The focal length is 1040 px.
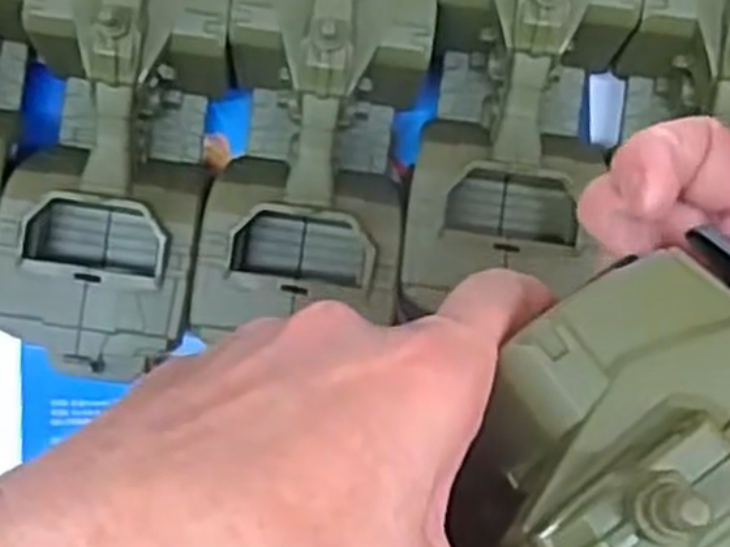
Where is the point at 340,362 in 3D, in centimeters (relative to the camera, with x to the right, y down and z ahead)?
(-0.4, 1.6, 18.9)

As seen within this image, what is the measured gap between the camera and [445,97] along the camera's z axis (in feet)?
1.46

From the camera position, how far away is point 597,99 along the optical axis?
0.47 m

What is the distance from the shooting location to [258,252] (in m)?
0.43

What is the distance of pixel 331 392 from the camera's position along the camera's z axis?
18.2cm

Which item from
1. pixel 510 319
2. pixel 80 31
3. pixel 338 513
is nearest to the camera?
pixel 338 513

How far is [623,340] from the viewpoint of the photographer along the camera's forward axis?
0.21 m

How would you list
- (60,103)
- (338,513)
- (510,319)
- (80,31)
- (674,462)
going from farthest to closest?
(60,103) → (80,31) → (510,319) → (674,462) → (338,513)

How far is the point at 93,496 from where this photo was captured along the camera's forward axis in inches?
6.25

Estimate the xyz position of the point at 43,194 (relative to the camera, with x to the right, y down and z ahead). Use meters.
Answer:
(-0.124, -0.030, 0.399)

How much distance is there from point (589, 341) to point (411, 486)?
2.02 inches

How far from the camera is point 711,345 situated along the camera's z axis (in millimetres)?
211

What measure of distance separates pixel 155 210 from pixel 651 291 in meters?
0.24

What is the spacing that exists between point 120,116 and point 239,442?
0.26 metres

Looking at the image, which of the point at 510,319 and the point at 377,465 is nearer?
the point at 377,465

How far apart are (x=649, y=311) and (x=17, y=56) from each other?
0.32 meters

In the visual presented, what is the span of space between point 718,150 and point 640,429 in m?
0.09

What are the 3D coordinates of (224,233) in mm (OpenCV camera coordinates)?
(-54, -15, 402)

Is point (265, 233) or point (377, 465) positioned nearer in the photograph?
point (377, 465)

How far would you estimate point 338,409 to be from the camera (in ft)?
0.59

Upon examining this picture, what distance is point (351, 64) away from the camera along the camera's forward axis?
0.39 metres

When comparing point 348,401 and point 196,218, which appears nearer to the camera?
point 348,401

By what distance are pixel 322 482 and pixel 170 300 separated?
246 mm
